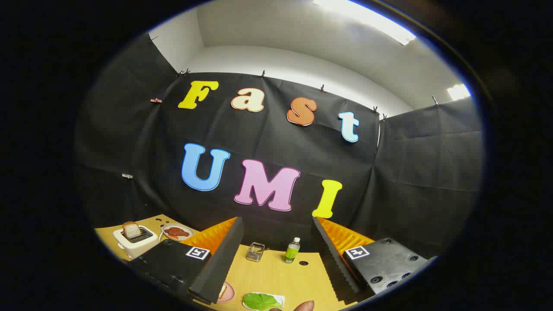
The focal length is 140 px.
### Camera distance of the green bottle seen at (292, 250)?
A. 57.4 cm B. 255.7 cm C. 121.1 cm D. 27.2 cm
A

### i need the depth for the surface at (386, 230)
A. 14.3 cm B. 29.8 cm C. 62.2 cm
C

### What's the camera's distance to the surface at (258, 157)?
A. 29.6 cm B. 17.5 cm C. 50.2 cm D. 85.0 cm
D

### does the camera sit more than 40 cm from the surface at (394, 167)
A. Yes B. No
A

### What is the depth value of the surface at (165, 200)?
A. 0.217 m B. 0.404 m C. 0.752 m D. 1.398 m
C

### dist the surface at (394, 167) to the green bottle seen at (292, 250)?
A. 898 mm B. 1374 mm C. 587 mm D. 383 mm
A

